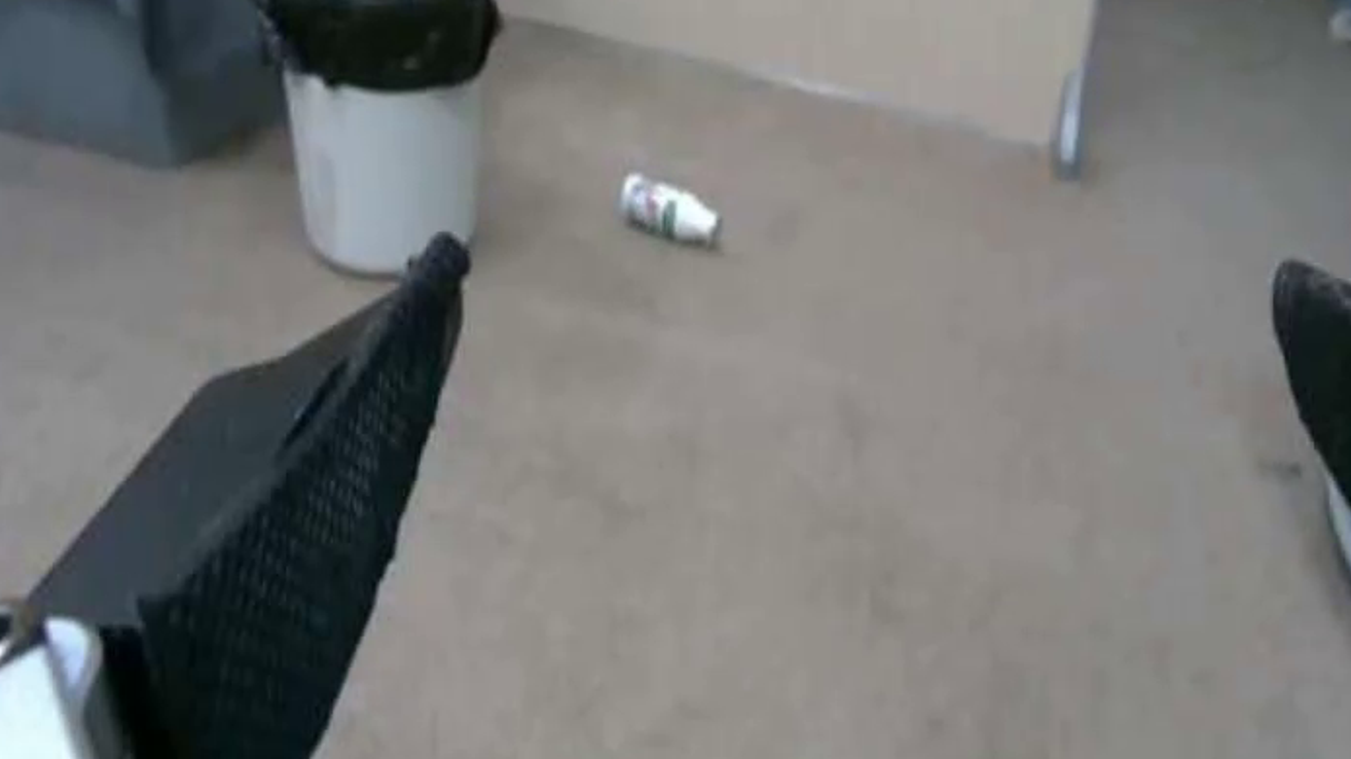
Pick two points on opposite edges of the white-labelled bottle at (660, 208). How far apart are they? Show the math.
Physical size ~ 14.1 cm
Edge pixels: (620, 196), (718, 226)
Size in pixels = sqrt((718 - 620)**2 + (226 - 196)**2) = 102 px
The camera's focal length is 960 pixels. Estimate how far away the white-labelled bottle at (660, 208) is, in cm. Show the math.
Depth = focal length * physical size / size in pixels = 960 * 14.1 / 102 = 132.7 cm
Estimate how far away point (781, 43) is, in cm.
186.1
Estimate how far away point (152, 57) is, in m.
1.159
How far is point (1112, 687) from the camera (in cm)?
81.0
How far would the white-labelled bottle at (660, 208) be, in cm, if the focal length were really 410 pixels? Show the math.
Depth = focal length * physical size / size in pixels = 410 * 14.1 / 102 = 56.7 cm
